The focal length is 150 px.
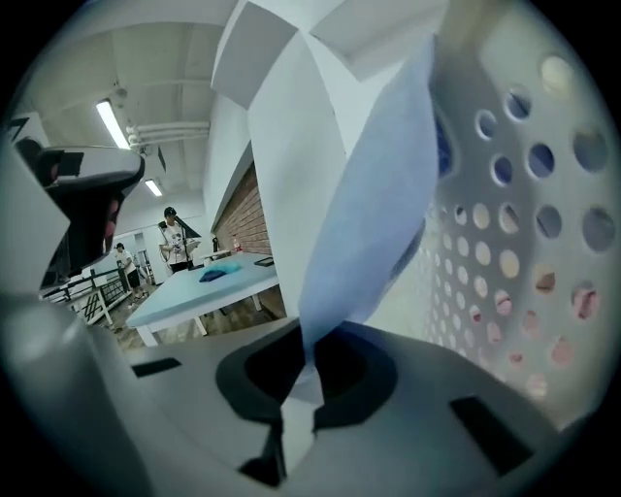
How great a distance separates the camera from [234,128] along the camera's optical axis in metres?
0.783

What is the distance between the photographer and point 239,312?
1.701 meters

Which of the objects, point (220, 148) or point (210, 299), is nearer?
point (210, 299)

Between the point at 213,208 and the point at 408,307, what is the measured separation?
8.942ft

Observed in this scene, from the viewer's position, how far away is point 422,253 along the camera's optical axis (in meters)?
0.158

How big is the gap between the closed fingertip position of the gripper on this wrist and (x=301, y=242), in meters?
0.281

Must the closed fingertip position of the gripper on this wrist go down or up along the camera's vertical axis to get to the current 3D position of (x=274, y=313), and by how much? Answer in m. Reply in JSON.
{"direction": "down", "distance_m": 0.650}

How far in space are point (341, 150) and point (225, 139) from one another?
1.310m

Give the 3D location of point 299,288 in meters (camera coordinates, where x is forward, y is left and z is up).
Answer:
(0.453, 0.028, -0.135)

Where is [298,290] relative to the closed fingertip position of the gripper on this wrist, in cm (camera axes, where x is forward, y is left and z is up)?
(35.4, 2.4, -9.0)

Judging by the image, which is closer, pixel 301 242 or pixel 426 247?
pixel 426 247

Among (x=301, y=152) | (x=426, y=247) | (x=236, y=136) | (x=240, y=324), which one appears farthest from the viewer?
(x=240, y=324)

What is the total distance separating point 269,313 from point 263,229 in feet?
3.422

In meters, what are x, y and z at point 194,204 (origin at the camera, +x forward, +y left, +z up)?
(3.960, 3.680, 1.364)

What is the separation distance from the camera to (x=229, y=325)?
4.648ft

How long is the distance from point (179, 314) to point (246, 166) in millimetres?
950

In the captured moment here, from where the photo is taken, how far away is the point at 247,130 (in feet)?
2.038

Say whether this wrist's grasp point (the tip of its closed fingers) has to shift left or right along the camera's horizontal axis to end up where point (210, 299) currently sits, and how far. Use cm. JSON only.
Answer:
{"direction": "left", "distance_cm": 35.1}

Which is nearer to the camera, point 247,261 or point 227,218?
point 247,261

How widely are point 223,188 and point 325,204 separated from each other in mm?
1433

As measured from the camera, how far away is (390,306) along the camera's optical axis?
21.7 centimetres

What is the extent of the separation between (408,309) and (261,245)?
1104 millimetres

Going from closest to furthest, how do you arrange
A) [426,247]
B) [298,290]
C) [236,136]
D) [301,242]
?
[426,247], [301,242], [298,290], [236,136]

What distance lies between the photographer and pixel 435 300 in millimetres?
153

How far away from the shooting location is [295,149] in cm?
30.8

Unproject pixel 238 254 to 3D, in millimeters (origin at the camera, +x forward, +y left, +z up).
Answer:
(1460, 738, -89)

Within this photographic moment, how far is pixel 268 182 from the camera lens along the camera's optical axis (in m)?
0.451
